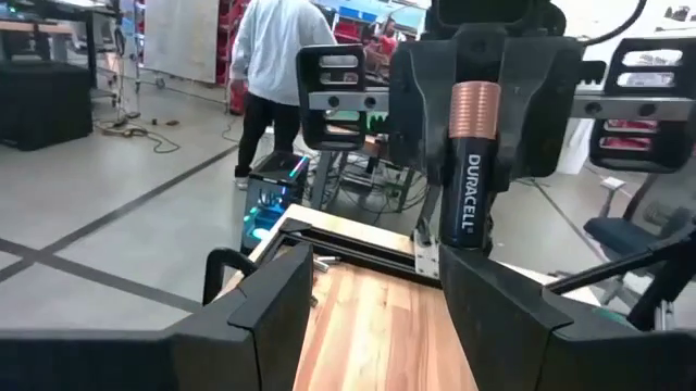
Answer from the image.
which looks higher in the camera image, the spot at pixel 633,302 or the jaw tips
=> The jaw tips
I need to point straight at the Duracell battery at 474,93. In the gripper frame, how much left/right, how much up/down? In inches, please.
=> Right: 1.2in, up: 1.9in
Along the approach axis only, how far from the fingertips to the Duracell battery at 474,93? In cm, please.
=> 2.2cm
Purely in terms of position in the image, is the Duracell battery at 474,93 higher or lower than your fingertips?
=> Higher
